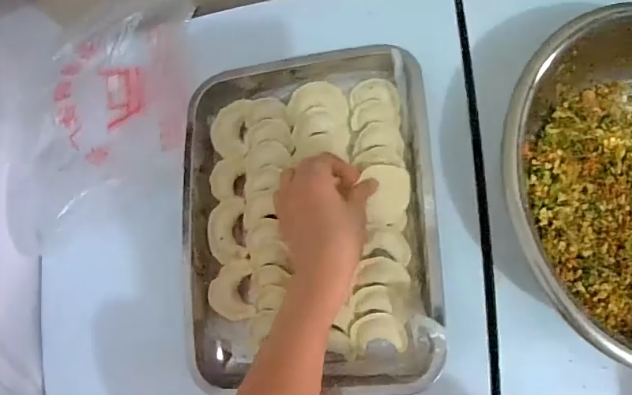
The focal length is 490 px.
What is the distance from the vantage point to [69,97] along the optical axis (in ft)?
2.010

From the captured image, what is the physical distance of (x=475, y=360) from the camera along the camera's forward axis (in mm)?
449

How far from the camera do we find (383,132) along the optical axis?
505mm

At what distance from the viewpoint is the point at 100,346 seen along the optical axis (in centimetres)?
58.9

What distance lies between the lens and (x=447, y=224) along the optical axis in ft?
1.595

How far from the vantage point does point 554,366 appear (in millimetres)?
424

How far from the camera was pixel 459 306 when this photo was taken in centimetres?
47.5

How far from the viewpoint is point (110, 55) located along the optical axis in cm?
61.7
